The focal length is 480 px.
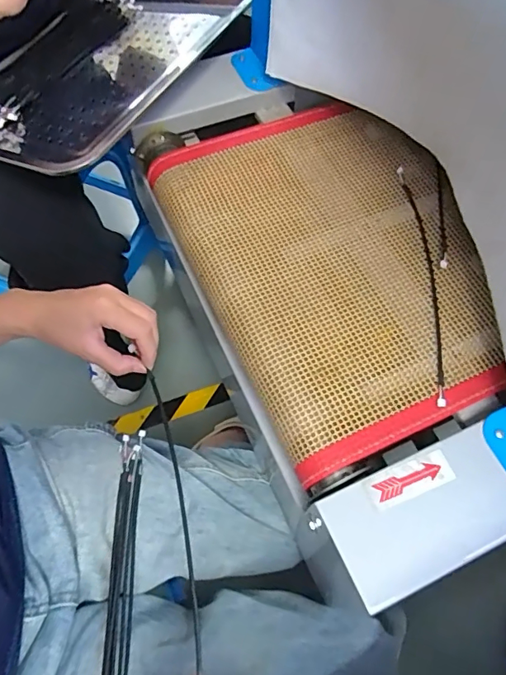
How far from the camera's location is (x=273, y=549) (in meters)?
0.52

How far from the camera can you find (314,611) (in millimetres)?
475

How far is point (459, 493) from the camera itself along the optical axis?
0.38 m

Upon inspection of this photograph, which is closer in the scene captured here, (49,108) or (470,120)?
(470,120)

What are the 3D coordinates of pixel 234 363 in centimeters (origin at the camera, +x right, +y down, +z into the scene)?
(-1.9, 2.7, 49.2)

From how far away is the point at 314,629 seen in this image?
45.2 cm

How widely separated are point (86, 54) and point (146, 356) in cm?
47.6

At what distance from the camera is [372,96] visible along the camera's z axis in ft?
1.60

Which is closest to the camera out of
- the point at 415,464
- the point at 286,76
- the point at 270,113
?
the point at 415,464

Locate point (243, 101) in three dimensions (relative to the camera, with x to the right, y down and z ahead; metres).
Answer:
(-0.012, -0.289, 0.592)

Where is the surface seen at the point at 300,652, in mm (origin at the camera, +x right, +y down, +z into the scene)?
(43, 282, 428)

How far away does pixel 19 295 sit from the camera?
408mm

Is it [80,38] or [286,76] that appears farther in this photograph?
[80,38]

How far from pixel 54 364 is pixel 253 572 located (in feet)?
2.31

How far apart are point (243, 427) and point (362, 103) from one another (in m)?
0.60

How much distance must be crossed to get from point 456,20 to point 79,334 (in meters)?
0.37

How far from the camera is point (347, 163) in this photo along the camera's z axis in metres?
0.56

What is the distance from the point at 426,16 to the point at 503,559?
0.91 m

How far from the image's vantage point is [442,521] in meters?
0.37

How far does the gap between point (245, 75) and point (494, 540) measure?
574mm

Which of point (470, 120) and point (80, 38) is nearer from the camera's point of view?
point (470, 120)

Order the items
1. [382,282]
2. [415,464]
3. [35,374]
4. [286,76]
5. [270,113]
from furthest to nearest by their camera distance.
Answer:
[35,374] → [270,113] → [286,76] → [382,282] → [415,464]

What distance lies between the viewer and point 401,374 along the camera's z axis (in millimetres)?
439
